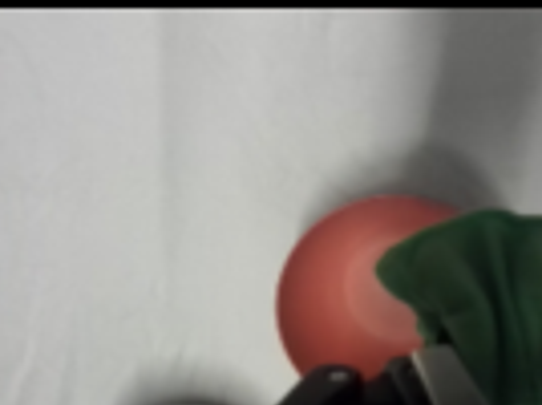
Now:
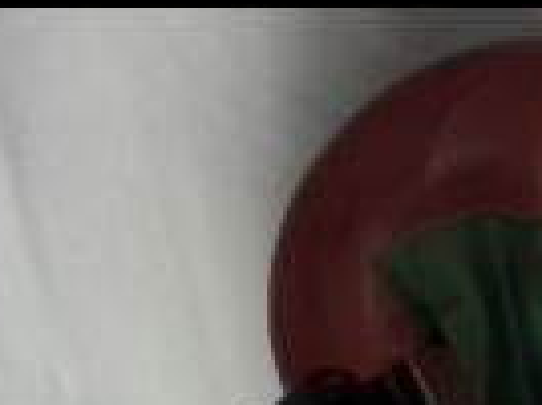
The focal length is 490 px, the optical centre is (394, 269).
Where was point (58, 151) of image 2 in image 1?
[186, 170]
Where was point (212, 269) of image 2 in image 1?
[252, 249]
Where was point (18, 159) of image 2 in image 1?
[164, 169]
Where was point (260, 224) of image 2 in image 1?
[283, 232]
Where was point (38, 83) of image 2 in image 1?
[184, 133]
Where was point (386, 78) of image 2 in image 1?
[366, 173]
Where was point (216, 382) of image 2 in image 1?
[241, 309]
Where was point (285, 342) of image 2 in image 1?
[282, 300]
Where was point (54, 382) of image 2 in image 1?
[154, 288]
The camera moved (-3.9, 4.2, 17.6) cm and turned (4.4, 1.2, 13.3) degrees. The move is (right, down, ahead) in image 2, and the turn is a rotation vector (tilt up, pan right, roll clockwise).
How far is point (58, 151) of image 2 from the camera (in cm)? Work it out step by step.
Same point in image 1: (186, 170)
Lens distortion: small
Corrected for the turn = (186, 170) rotated by (-4.4, -1.2, -13.3) degrees = (163, 259)
Parallax in y = 259 − 151 = 108 px
Pixels from centre = 259 − 269 = -10 px
Depth = (focal length × move down − pixels from centre × move ahead) ÷ parallax = (490 × 4.2 − (-10) × 17.6) ÷ 108 = (2058 − (-176)) ÷ 108 = 2234 ÷ 108 = 20.7 cm
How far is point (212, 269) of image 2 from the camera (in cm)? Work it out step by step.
Same point in image 1: (252, 249)
Lens distortion: small
Corrected for the turn = (252, 249) rotated by (-4.4, -1.2, -13.3) degrees = (244, 321)
Parallax in y = 321 − 269 = 52 px
Pixels from centre = 321 − 269 = 52 px
Depth = (focal length × move down − pixels from centre × move ahead) ÷ parallax = (490 × 4.2 − 52 × 17.6) ÷ 52 = (2058 − 915.2) ÷ 52 = 1142.8 ÷ 52 = 22.0 cm
